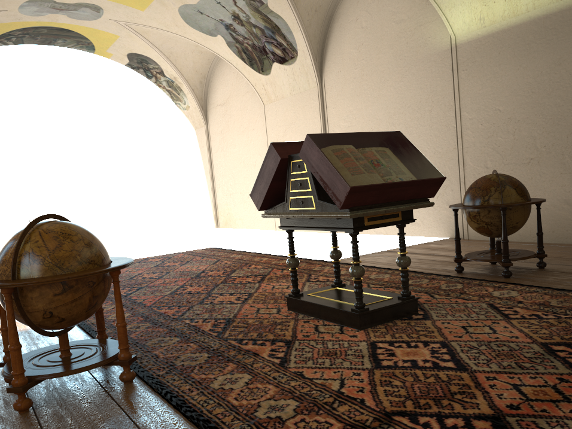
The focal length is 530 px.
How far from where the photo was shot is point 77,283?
13.4 ft

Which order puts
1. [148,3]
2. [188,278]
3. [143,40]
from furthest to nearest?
[143,40] > [148,3] > [188,278]

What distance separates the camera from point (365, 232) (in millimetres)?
14129

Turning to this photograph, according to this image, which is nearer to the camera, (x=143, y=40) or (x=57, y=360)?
(x=57, y=360)

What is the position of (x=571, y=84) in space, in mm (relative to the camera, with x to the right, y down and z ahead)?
(4860, -2206, 9078)

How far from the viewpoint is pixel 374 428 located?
3083 millimetres

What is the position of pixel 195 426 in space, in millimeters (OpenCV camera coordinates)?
(-586, 1373, 3393)

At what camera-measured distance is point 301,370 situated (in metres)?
4.17

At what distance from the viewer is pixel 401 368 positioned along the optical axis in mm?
4002

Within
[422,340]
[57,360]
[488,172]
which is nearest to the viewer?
[57,360]

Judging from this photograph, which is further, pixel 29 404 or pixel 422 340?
pixel 422 340

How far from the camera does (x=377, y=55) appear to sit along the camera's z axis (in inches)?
514

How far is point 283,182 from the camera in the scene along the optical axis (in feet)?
19.5

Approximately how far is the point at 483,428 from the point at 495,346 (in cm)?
148

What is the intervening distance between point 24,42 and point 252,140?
9.00 meters

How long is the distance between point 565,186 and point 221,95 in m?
13.9

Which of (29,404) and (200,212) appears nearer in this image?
(29,404)

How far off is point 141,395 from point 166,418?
0.54 m

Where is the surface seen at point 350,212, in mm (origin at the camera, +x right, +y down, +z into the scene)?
(592, -21, 4886)

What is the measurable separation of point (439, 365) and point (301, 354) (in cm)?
117

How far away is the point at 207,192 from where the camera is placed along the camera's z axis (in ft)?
72.9

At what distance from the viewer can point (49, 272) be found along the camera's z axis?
4.00m

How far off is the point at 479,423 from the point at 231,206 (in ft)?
59.3
